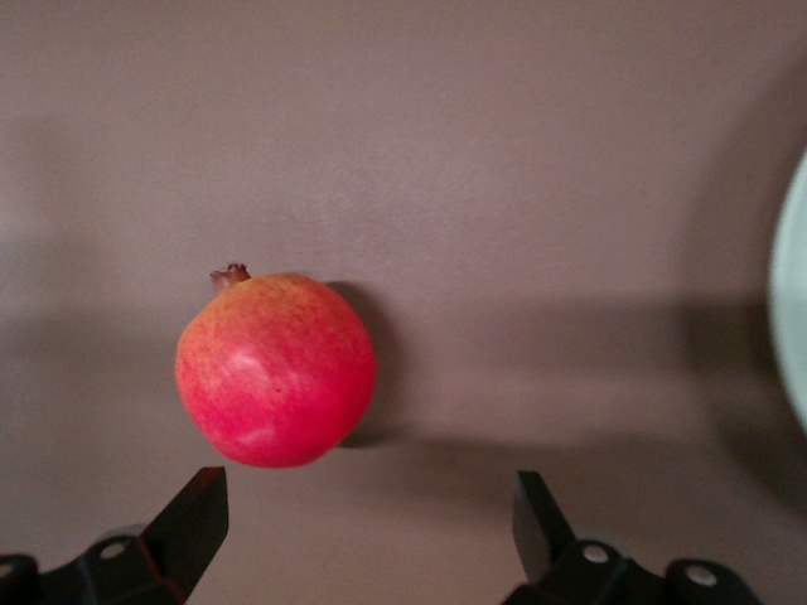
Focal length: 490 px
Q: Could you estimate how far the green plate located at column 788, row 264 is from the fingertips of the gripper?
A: 166 mm
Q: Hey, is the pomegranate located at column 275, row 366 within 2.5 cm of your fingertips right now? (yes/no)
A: no
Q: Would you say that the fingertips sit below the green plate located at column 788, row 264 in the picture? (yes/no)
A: yes
